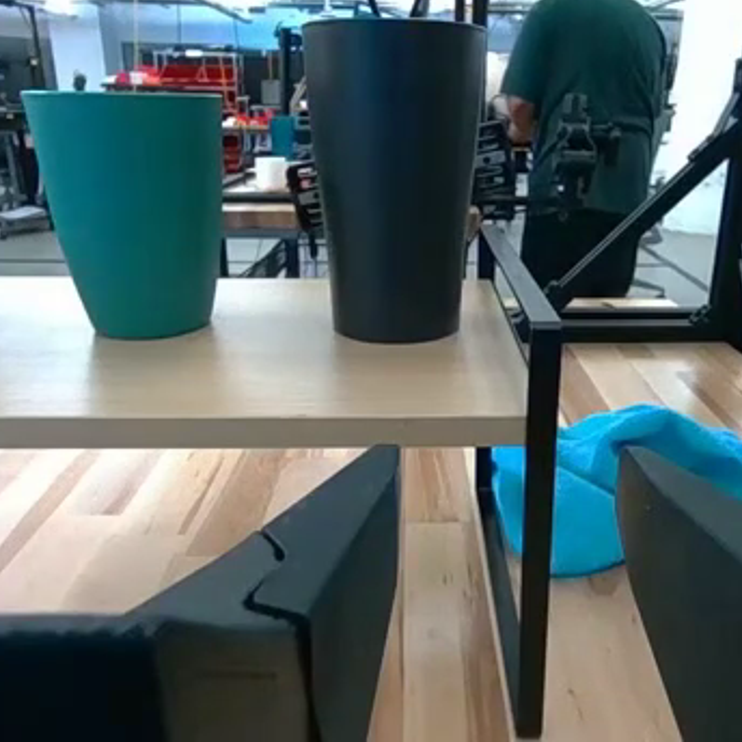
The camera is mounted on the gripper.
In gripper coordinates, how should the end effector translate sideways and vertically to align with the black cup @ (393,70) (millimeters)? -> 34 millimeters to the left, 68 millimeters up
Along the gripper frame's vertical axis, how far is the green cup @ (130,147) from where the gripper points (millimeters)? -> 41 millimeters up
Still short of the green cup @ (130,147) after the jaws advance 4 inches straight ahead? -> yep
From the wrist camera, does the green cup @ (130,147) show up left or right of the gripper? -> left
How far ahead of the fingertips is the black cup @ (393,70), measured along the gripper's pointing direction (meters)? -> 0.182 meters
